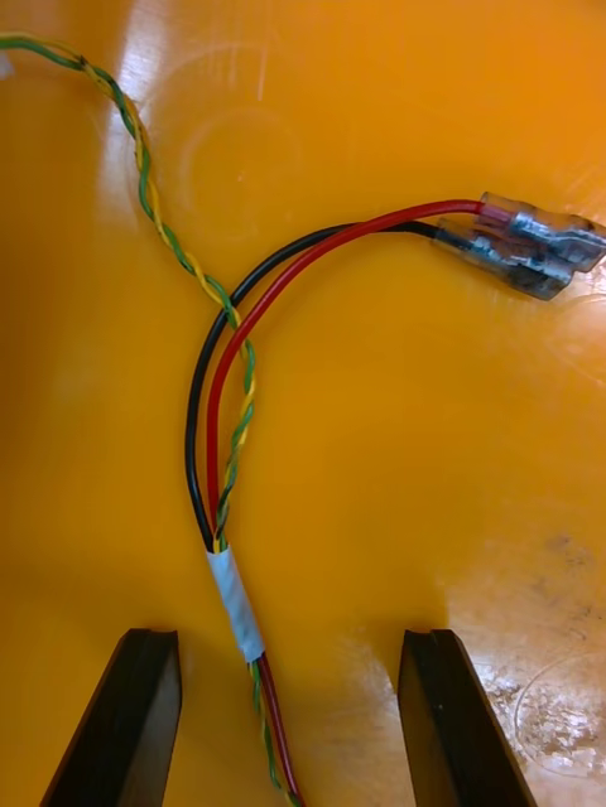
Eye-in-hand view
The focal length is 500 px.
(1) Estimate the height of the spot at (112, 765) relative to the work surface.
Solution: 3.0 cm
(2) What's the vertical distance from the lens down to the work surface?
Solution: 8.8 cm
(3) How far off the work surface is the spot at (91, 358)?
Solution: 0.0 cm
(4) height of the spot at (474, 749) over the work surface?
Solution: 2.7 cm
